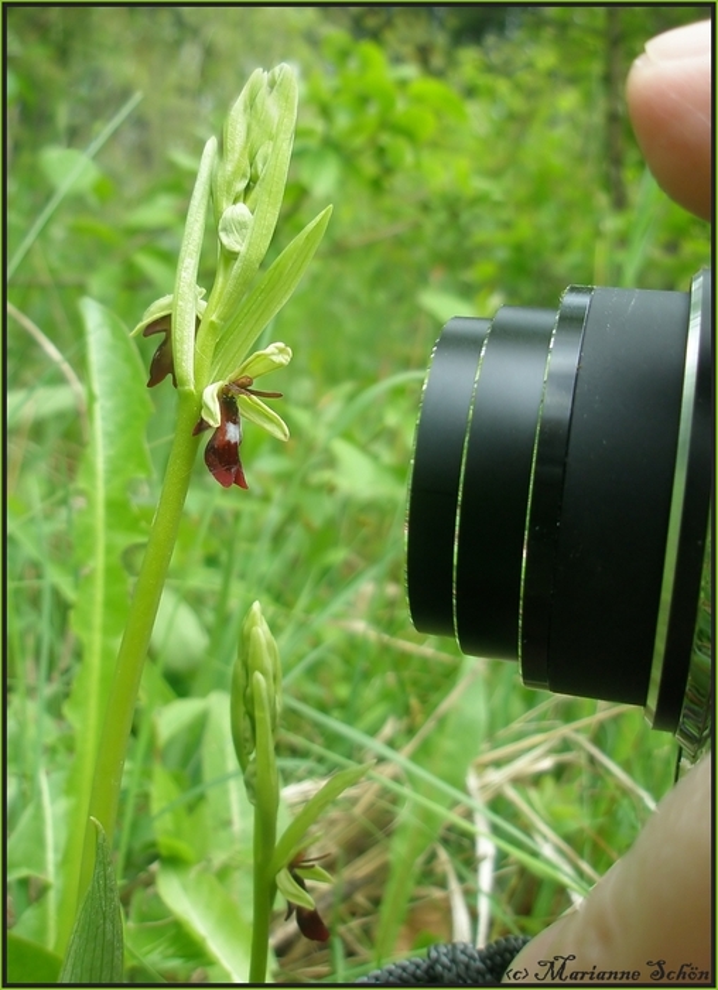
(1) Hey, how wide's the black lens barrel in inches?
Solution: 1.7 inches.
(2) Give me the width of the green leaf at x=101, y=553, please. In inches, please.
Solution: 0.4 inches.
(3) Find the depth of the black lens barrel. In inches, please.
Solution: 5.6 inches.
